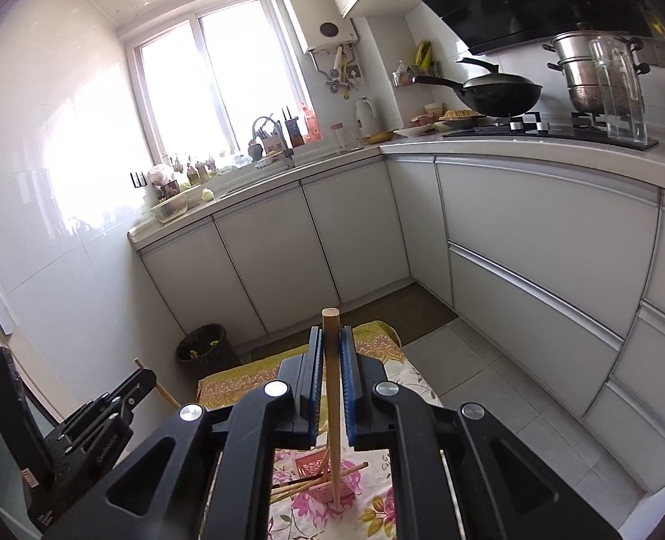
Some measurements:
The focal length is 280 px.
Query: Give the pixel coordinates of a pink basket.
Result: column 314, row 465
